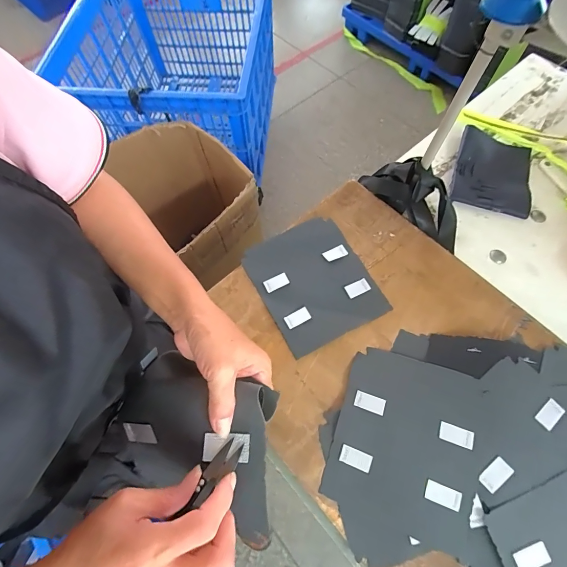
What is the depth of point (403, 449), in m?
0.383
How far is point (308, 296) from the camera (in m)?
0.489
